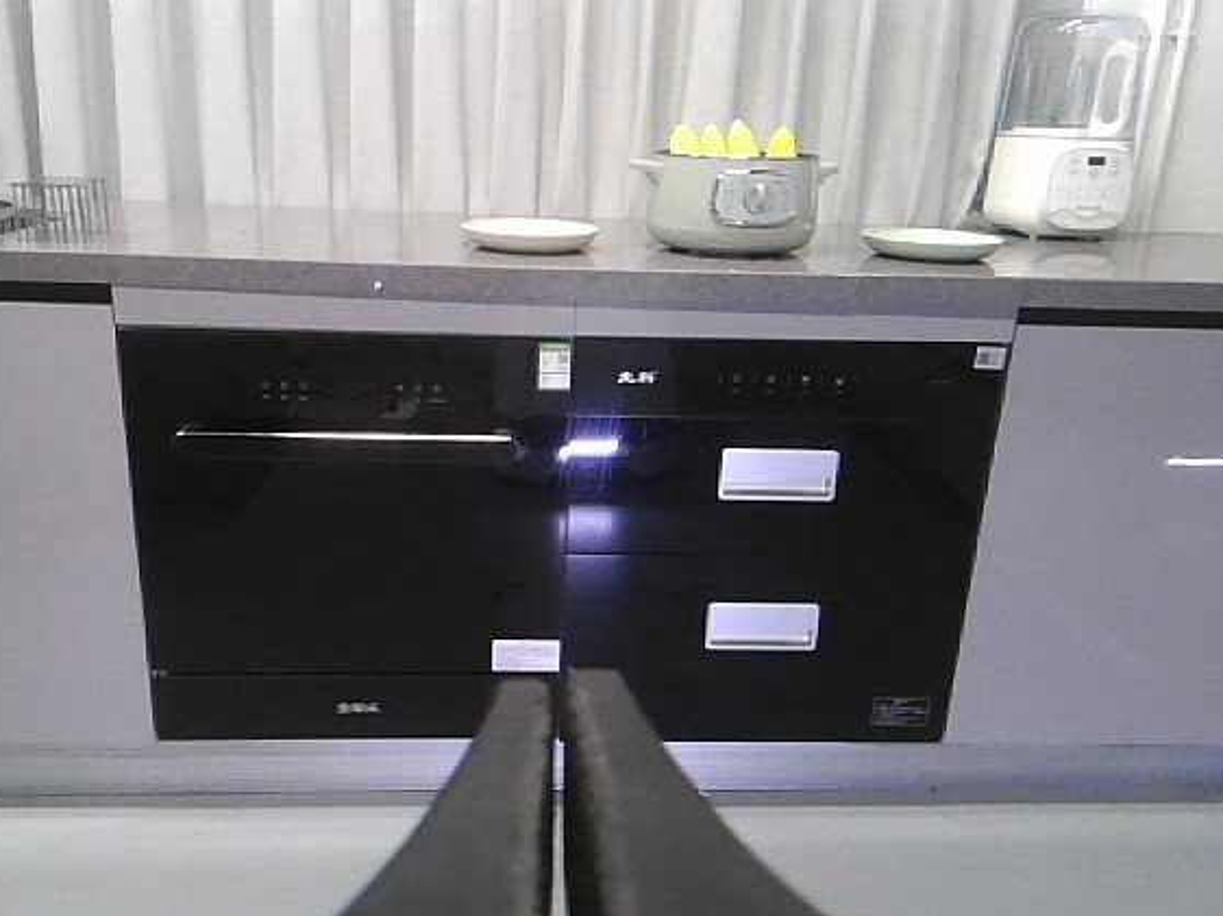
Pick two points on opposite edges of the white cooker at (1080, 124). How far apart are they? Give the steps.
True size ≈ 22.9 cm
Endpoints: (1000, 114), (1136, 131)
Size in the image = √((1136 - 1000)² + (131 - 114)²) = 137 px
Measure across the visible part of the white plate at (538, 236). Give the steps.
True size ≈ 17.9 cm
Endpoints: (464, 236), (595, 236)
Size in the image = 595 - 464 = 131 px
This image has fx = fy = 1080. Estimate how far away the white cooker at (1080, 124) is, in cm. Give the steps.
Depth = focal length · true size / size in the image = 1080 · 22.9 / 137 = 180.5 cm
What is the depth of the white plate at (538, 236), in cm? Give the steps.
Depth = focal length · true size / size in the image = 1080 · 17.9 / 131 = 147.6 cm
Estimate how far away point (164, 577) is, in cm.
148.4
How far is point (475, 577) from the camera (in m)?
1.513
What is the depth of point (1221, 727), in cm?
166.9
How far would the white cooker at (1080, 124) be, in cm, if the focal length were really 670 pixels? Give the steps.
Depth = focal length · true size / size in the image = 670 · 22.9 / 137 = 112.0 cm
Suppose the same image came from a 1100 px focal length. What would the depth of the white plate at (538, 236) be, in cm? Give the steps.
Depth = focal length · true size / size in the image = 1100 · 17.9 / 131 = 150.3 cm
